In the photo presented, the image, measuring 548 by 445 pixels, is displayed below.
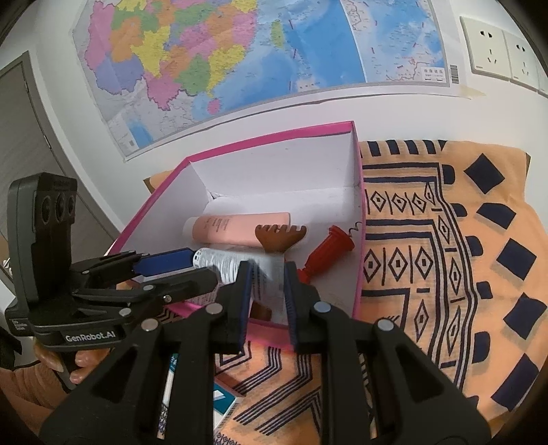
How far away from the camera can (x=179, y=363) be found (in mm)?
49

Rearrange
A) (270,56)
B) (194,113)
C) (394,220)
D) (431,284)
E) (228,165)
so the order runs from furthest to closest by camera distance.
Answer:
(194,113), (228,165), (270,56), (394,220), (431,284)

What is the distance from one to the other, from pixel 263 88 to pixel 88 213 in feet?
4.60

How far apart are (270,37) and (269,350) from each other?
40.3 centimetres

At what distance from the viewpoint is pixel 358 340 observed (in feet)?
0.20

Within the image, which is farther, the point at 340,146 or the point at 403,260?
the point at 340,146

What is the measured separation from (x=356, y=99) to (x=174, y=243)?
370mm

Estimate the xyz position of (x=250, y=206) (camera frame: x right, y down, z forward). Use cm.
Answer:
(-2.6, -1.4, 35.8)

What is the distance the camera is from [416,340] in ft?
0.41

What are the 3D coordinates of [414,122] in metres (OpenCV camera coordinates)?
(0.220, -0.137, 0.233)

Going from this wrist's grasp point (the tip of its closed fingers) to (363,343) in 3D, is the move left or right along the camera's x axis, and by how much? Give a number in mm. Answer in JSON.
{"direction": "right", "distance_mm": 35}

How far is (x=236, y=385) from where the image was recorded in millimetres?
156

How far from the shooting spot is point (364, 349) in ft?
0.20

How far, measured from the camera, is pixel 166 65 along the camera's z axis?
1.054ft

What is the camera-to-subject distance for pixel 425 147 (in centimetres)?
22.4

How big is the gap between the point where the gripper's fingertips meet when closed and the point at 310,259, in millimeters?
105

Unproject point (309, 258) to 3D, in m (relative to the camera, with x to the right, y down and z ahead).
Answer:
(0.048, 0.048, 0.225)

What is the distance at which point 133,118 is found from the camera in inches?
18.55

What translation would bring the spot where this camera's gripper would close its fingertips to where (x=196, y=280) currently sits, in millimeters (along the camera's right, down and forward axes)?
(-47, 7, 2)

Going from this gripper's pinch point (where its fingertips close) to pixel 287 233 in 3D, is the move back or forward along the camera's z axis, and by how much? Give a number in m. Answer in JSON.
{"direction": "forward", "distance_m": 0.122}

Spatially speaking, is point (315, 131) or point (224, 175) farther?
point (224, 175)

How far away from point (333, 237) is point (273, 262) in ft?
0.38

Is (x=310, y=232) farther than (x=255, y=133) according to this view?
No

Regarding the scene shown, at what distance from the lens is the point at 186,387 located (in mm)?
41

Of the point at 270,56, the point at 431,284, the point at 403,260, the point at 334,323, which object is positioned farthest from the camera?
the point at 270,56

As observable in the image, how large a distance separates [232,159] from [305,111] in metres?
0.14

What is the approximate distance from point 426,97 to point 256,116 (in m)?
0.28
